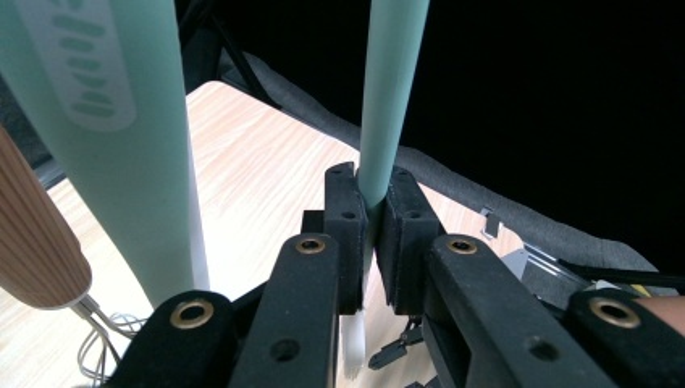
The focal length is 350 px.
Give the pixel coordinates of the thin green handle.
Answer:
(390, 97)

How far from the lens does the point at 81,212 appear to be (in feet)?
1.361

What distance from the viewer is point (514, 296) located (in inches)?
2.37

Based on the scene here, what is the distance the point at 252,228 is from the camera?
18.02 inches

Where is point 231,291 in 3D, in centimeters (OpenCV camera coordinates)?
(-12.5, 11.3, 40.0)

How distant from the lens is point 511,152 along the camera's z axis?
4.098ft

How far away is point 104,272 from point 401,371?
1.141 feet

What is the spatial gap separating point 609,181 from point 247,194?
4.166ft

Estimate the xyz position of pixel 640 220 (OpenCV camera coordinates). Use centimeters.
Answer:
(110.1, 10.1, 127.2)

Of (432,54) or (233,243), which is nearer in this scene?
(233,243)

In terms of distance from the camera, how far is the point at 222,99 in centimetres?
59.4

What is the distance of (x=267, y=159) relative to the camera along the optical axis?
53.6cm

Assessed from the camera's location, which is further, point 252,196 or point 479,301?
point 252,196

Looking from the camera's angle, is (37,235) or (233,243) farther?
(233,243)

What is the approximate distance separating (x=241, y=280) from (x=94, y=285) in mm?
152

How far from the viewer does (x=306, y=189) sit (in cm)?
51.8

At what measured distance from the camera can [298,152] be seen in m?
0.560

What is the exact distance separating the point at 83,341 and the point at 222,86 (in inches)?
17.09
